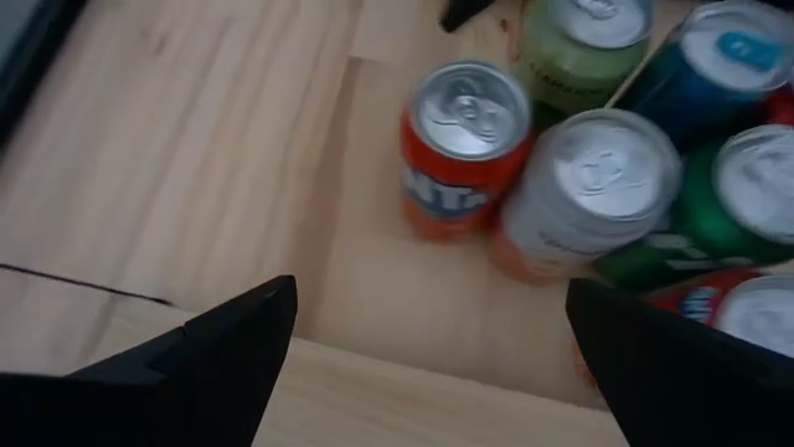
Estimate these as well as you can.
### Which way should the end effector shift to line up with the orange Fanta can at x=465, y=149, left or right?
right

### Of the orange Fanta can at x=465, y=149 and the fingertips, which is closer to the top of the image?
the orange Fanta can at x=465, y=149

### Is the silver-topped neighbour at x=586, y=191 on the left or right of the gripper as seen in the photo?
right

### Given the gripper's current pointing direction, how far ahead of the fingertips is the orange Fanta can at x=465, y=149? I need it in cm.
8

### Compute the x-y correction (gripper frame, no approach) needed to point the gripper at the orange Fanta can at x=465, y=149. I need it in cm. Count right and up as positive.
(2, 3)

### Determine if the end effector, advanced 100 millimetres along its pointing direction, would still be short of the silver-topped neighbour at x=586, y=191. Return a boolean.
false

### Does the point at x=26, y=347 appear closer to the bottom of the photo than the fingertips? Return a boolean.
true

